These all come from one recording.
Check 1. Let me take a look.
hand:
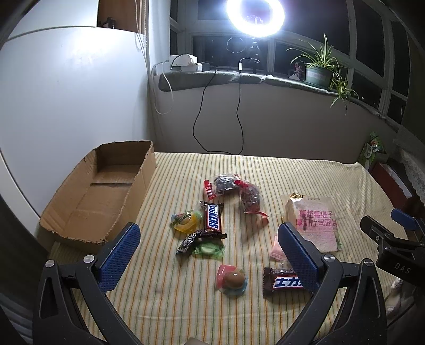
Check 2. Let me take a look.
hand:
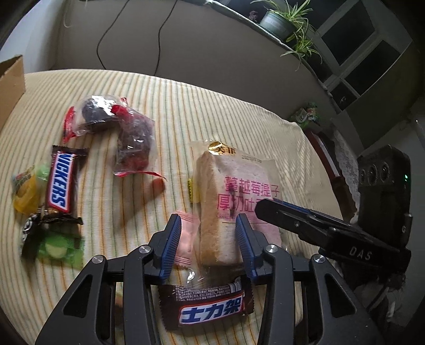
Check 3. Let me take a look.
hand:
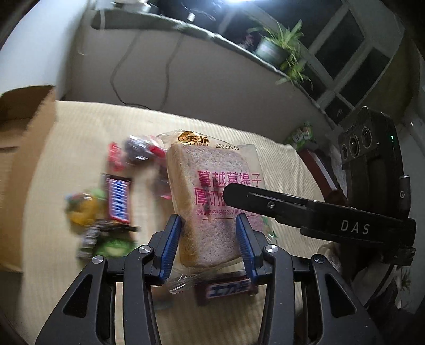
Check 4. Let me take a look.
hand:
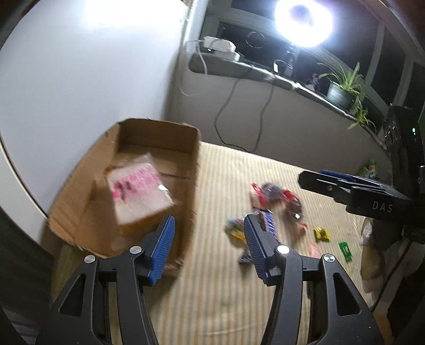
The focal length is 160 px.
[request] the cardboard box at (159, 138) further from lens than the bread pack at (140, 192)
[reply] Yep.
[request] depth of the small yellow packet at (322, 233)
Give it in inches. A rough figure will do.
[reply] Approx. 10 inches.
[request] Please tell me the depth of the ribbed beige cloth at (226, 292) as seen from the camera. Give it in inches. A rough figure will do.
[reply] Approx. 7 inches.
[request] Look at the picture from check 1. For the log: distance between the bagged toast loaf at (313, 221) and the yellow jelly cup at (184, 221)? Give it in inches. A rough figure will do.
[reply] Approx. 8 inches.
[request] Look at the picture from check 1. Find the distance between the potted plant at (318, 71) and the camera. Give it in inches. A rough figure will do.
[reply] Approx. 19 inches.
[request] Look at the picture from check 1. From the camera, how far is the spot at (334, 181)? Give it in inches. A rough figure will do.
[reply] Approx. 13 inches.
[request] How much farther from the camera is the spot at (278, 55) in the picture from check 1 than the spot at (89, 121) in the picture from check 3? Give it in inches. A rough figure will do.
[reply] 30 inches.
